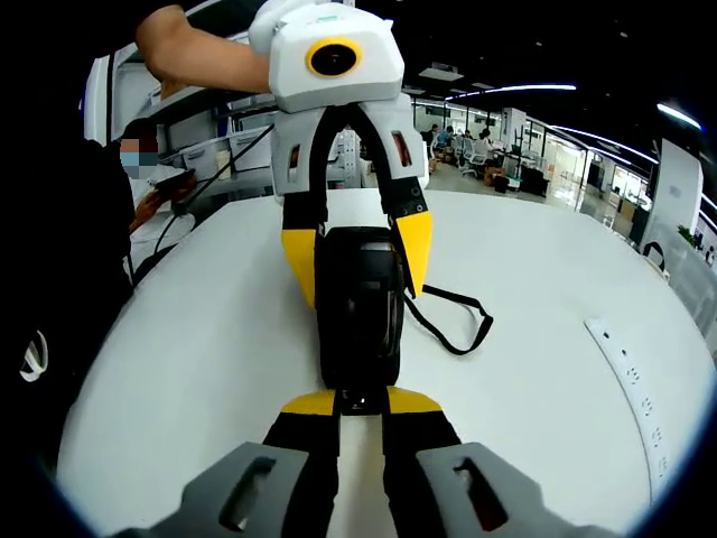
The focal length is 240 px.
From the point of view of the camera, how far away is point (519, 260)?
0.270 m

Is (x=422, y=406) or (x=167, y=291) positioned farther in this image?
(x=167, y=291)

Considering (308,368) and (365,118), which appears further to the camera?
(308,368)

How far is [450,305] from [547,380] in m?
0.113

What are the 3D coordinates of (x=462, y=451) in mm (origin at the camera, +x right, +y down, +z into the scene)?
(29, 50, 50)

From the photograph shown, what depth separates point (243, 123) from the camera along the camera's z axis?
1057 millimetres

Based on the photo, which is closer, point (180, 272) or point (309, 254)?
point (309, 254)

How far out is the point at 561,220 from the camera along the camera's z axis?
1.444ft

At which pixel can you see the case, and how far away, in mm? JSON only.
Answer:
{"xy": [359, 304], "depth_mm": 107}

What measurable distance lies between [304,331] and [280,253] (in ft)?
0.456

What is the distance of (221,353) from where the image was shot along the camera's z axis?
16.0 centimetres

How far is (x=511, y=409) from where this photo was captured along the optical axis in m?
0.117

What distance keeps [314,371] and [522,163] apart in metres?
5.270

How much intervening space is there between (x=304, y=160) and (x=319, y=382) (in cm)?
14.2

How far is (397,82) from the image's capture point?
10.2cm

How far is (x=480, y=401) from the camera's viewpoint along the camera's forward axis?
0.127 metres

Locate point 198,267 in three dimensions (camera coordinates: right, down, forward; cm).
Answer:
(-22.1, -1.2, 26.6)

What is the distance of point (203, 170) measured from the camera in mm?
1071
